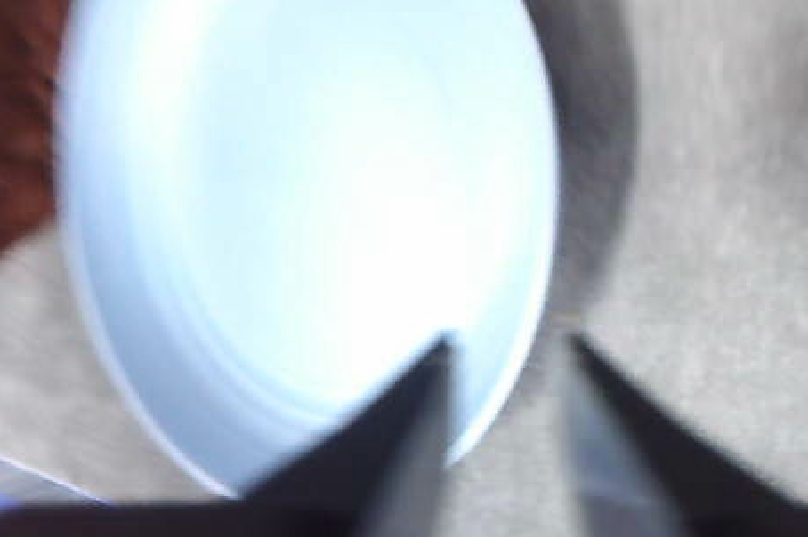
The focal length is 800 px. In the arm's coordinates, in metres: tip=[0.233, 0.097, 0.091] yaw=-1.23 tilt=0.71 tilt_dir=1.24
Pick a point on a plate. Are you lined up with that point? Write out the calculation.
Plate: pixel (282, 127)
Spot straight below the gripper: (701, 334)
Offset right in the picture: about -0.135 m
Offset up in the picture: about 0.056 m
Picture right, in the arm's axes = (cos(yaw), sin(yaw)) = (cos(-1.23), sin(-1.23)) = (0.334, -0.942)
Picture up, in the arm's axes = (-sin(yaw), cos(yaw)) = (0.942, 0.334)
Move = offset right * picture right + offset up * picture up = -0.135 * (0.334, -0.942) + 0.056 * (0.942, 0.334) = (0.008, 0.146) m
Target = tip + move = (0.233, 0.097) + (0.008, 0.146) = (0.241, 0.243) m
Distance to move = sqrt(0.008^2 + 0.146^2) = 0.146 m
Lined up (within 0.02 m)? 0.146 >= 0.02, so no
